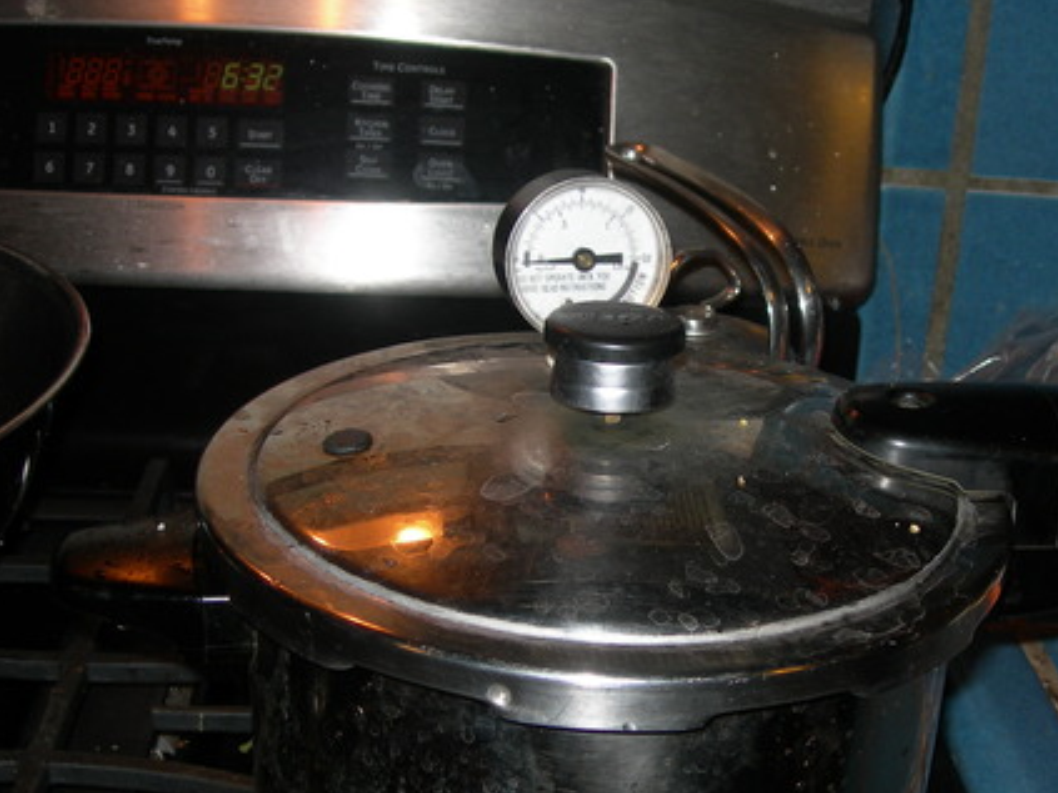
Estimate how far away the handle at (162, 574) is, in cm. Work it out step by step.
Opposite edges: (53, 581), (224, 581)
Physical span ≈ 4.8 cm
Span in the image = 224 - 53 = 171 px
Focal length ≈ 1760 px
Depth = focal length · physical span / span in the image = 1760 · 4.8 / 171 = 49.4 cm
